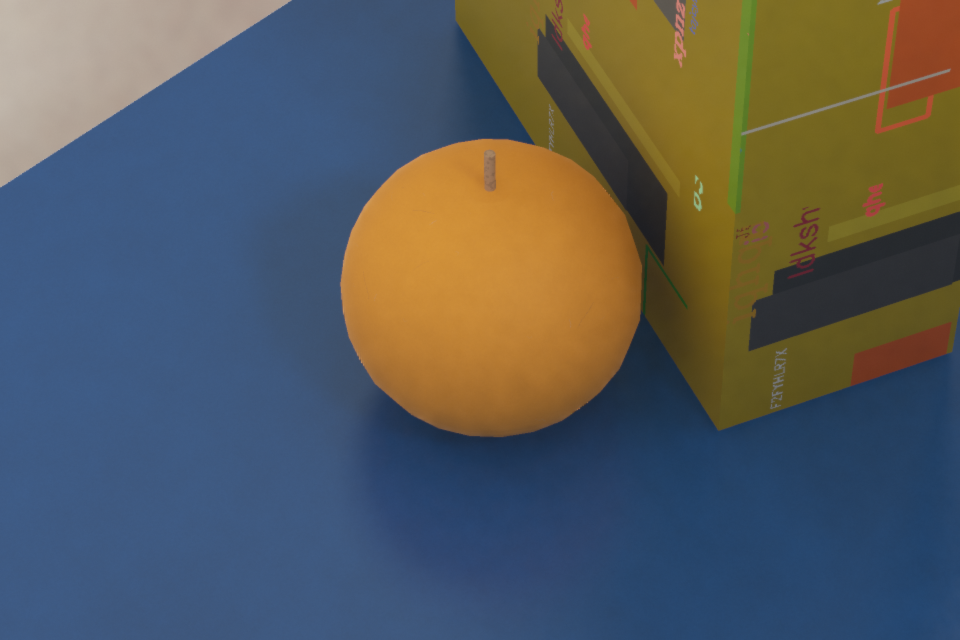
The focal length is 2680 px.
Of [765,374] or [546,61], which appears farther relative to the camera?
[546,61]

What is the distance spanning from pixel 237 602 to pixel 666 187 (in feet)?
0.434

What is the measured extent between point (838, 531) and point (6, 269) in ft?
0.699

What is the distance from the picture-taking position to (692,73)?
563mm

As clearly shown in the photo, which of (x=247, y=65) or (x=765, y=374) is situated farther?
(x=247, y=65)

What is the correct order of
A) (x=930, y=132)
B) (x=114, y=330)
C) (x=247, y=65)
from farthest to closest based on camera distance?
(x=247, y=65), (x=114, y=330), (x=930, y=132)

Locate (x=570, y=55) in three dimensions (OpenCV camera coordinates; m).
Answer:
(0.021, -0.063, 0.634)

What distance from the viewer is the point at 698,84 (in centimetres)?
56.1

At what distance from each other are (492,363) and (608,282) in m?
0.032

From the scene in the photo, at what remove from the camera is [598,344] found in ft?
1.916

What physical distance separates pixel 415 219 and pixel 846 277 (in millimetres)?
97

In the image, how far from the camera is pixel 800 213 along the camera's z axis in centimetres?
57.2

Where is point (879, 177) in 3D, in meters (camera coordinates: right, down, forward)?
(0.086, -0.031, 0.575)

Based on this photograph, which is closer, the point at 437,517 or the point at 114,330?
the point at 437,517

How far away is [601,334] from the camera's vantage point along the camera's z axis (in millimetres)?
583

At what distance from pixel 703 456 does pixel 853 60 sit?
0.359 feet

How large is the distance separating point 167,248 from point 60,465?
0.072 meters

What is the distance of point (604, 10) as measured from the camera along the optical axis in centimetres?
60.2

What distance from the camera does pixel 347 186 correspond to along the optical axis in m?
0.673

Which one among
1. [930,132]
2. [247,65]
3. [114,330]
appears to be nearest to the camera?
[930,132]

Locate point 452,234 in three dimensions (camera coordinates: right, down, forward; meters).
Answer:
(-0.006, -0.018, 0.575)

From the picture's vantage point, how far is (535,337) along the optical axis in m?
0.574

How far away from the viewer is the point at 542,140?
675 mm
